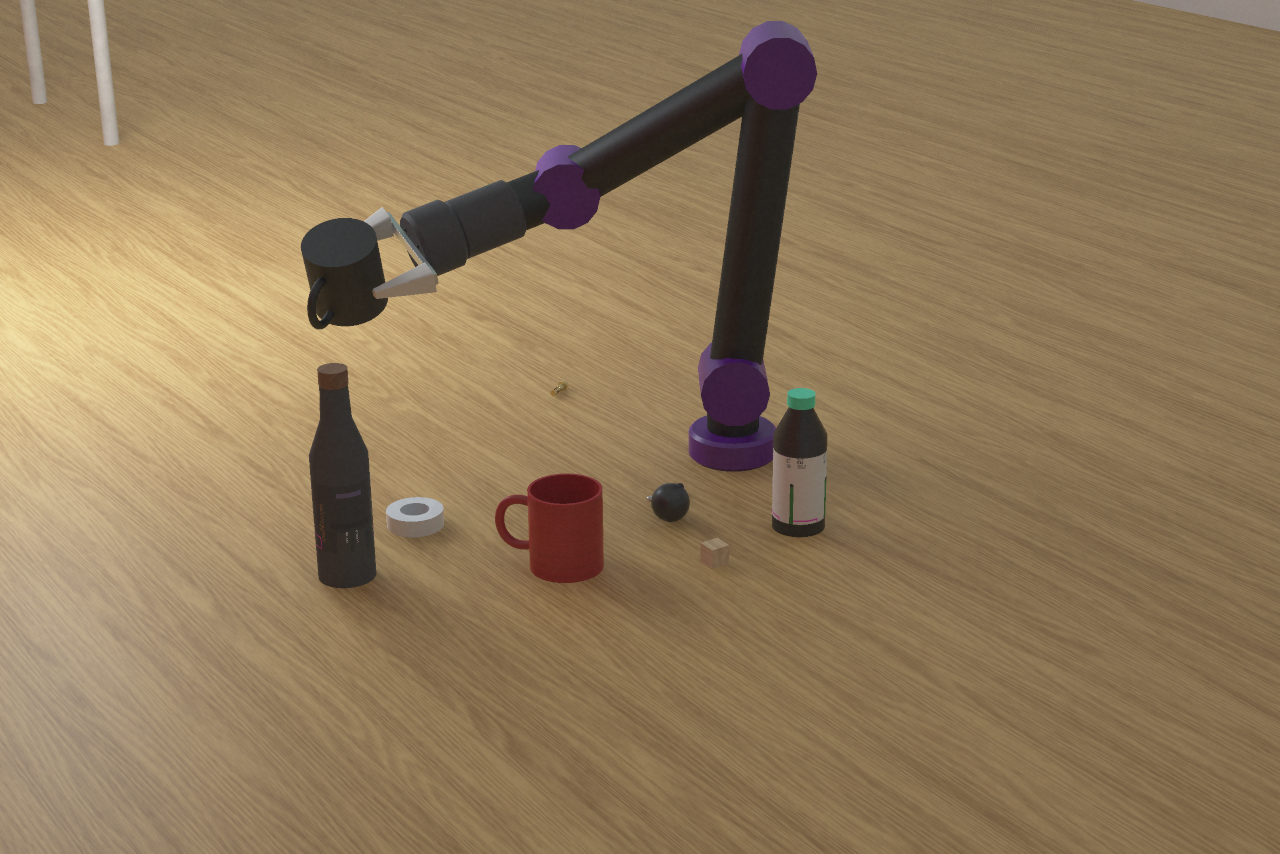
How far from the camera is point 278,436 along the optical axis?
8.083 ft

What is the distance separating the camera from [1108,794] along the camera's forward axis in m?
1.74

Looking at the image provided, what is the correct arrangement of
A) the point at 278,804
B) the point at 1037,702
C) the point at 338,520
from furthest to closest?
the point at 338,520
the point at 1037,702
the point at 278,804

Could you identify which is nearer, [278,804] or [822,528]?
[278,804]

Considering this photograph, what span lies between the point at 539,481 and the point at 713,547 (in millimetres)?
194

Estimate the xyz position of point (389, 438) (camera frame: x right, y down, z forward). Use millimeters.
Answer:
(-301, 14, 2455)

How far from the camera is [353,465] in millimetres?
2050

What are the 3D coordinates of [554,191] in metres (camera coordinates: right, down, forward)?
(-0.098, -0.271, 2.346)

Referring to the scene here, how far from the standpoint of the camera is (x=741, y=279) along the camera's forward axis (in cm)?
228.6

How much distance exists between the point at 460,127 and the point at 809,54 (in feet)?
5.62

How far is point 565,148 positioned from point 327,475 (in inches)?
22.07

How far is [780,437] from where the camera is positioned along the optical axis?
2.17m

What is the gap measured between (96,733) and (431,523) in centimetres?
48.3

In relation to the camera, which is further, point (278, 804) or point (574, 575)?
point (574, 575)

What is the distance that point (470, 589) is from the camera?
2.09m

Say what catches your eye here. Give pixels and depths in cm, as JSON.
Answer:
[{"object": "bottle", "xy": [799, 468], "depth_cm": 216.5}]

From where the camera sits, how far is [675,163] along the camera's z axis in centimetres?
355.9

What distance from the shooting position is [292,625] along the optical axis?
202.6cm
